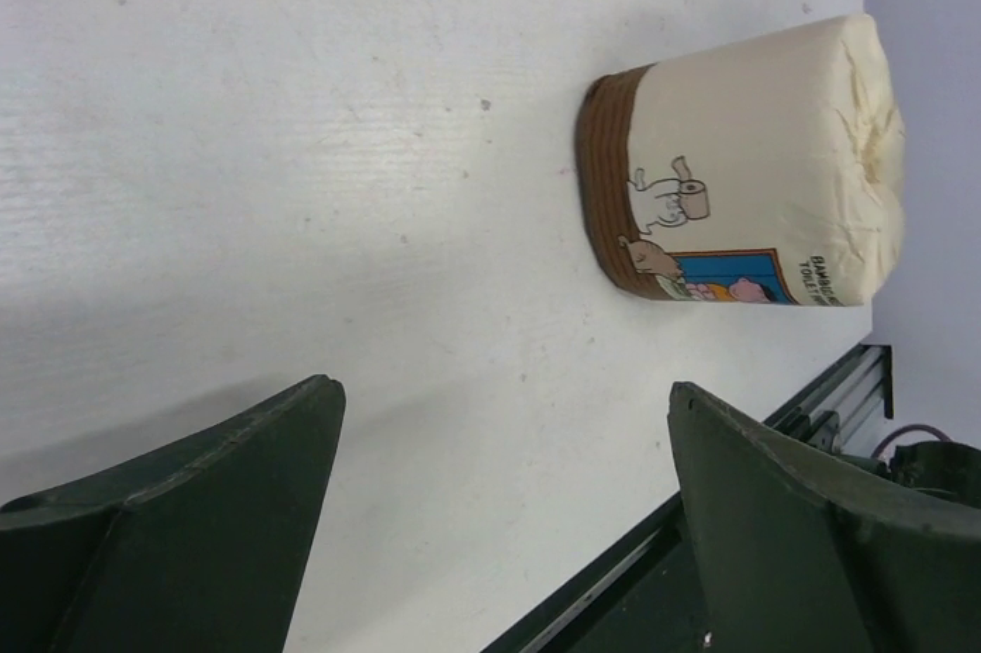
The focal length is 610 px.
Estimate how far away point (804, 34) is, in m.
0.232
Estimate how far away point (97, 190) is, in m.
0.151
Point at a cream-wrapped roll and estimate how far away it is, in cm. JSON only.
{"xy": [756, 220], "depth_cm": 23.9}
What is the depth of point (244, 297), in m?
0.178
